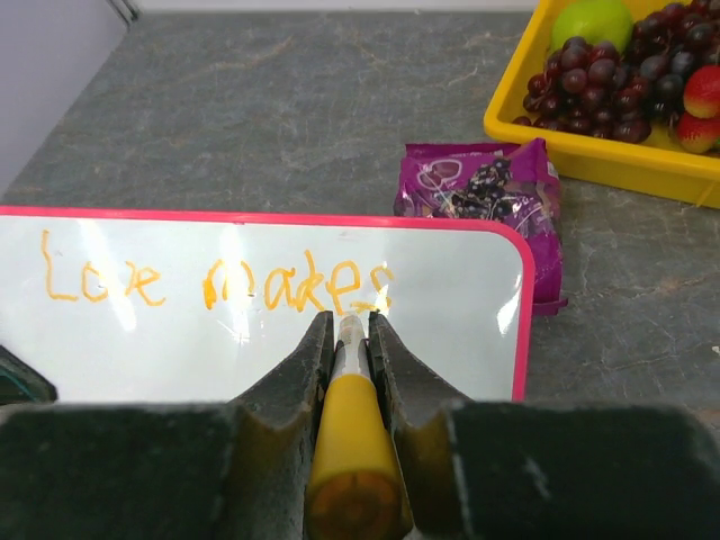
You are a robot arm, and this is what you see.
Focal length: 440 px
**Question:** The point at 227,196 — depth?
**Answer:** roughly 52.0 centimetres

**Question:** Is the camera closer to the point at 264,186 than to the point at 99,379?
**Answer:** no

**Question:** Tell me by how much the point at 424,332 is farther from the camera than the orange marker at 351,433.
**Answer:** roughly 15.9 centimetres

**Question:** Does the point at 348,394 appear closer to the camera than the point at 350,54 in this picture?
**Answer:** yes

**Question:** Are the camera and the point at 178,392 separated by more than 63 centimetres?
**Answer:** no

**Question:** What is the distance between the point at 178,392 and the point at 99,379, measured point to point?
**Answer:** roughly 5.8 centimetres

